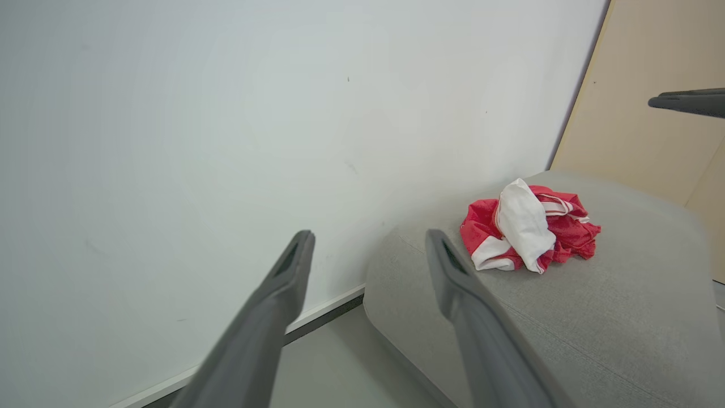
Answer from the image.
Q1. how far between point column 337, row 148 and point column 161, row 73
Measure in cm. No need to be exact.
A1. Roughly 30 cm

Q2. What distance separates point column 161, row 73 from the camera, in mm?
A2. Roughly 330 mm

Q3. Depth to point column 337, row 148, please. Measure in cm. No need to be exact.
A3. Roughly 55 cm

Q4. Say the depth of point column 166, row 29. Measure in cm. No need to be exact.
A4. Roughly 32 cm

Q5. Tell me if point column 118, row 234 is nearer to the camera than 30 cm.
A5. No

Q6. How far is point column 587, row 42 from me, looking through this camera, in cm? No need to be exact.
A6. Roughly 120 cm

